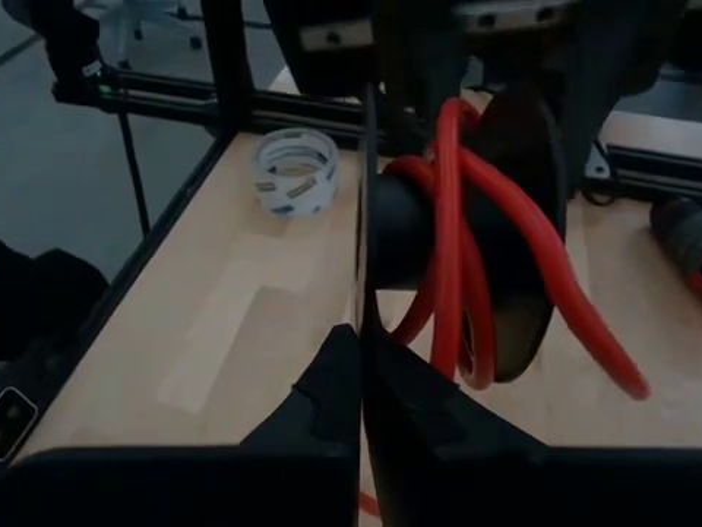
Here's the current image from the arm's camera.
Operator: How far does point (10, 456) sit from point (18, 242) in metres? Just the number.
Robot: 1.417
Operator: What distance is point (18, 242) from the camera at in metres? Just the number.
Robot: 1.450
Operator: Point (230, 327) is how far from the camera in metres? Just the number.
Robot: 0.417
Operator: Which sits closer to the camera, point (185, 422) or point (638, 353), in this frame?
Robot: point (185, 422)
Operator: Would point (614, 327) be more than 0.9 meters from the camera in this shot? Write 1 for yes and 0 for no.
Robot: 0
